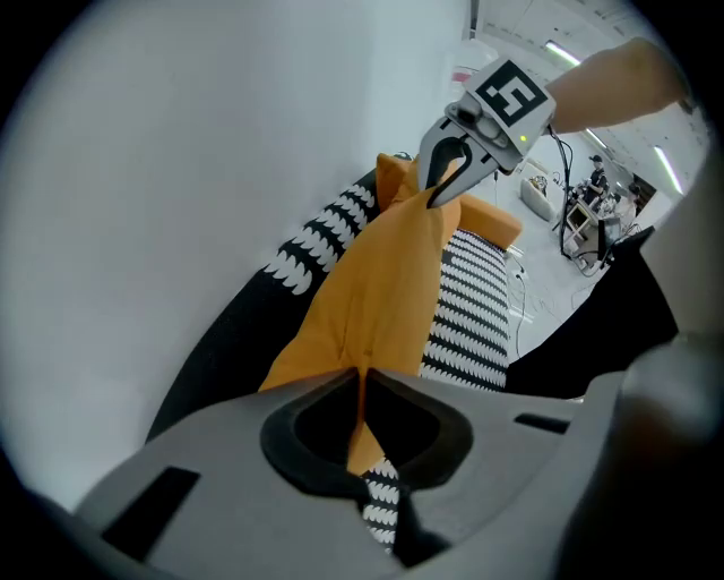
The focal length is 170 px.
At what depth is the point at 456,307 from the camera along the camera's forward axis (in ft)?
1.769

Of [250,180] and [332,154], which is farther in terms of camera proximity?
[332,154]

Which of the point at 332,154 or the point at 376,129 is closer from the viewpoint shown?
the point at 332,154

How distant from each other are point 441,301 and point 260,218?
55.8 centimetres

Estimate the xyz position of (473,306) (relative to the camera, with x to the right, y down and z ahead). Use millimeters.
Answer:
(412, 67, 548)

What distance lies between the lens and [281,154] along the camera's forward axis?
0.627 feet

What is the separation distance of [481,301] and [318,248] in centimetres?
61.0

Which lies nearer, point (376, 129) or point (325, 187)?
point (325, 187)

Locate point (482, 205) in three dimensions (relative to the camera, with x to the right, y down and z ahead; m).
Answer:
(0.600, -0.402, 0.679)

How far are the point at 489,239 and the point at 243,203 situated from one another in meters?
1.013

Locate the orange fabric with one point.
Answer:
[378,283]

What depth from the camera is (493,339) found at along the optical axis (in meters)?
0.494

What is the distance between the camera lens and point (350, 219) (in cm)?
34.2

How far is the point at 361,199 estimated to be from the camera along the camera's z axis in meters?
0.371

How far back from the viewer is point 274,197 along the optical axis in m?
0.220

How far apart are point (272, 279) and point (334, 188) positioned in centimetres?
24.7

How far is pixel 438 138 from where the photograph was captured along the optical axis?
157mm

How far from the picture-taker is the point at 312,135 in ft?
0.714
